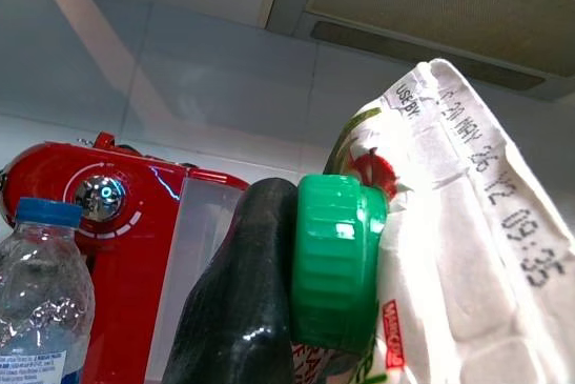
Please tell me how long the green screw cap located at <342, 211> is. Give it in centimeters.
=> Around 3 cm
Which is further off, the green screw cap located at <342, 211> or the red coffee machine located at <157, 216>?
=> The red coffee machine
